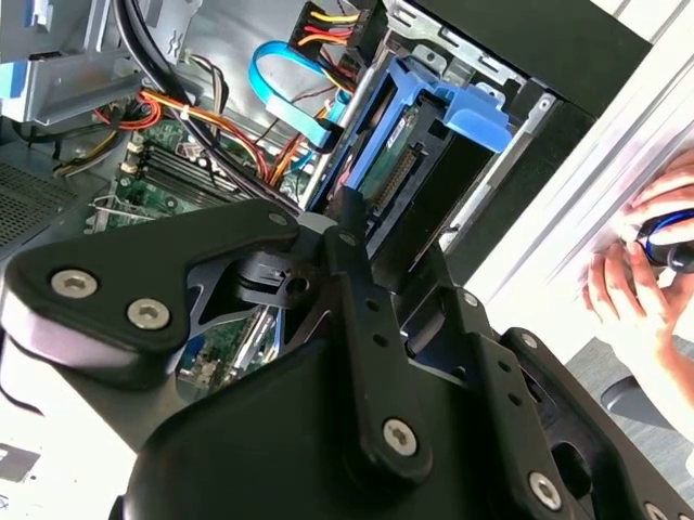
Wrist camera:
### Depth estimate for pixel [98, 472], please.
6.3 centimeters.

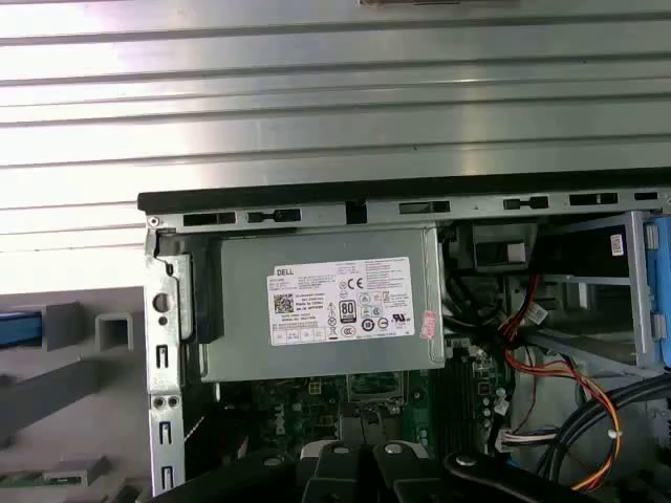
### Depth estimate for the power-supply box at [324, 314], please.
22.2 centimeters.

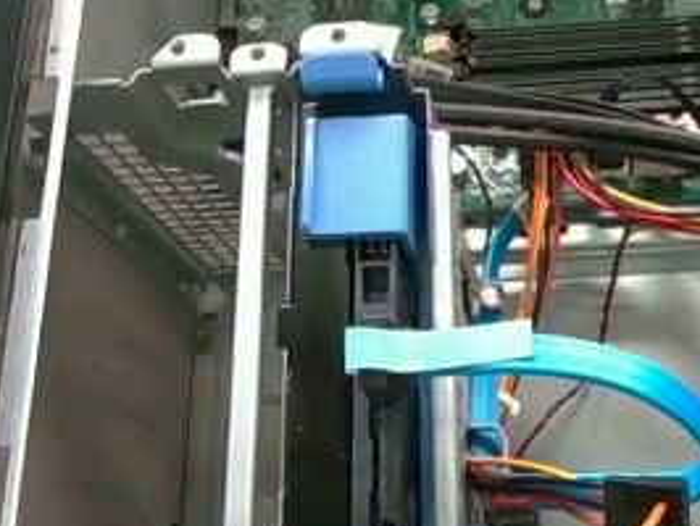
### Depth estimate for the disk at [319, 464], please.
20.1 centimeters.

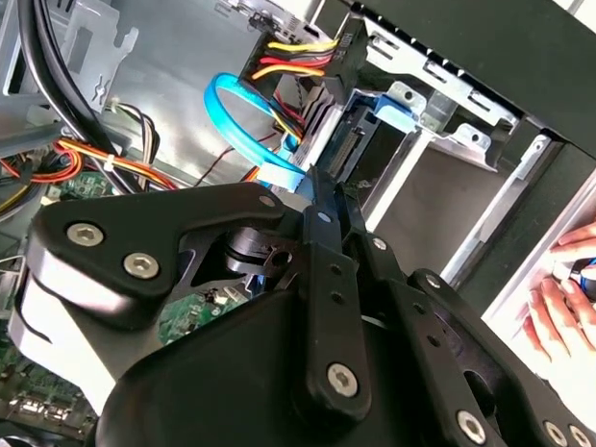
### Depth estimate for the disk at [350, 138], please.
16.8 centimeters.

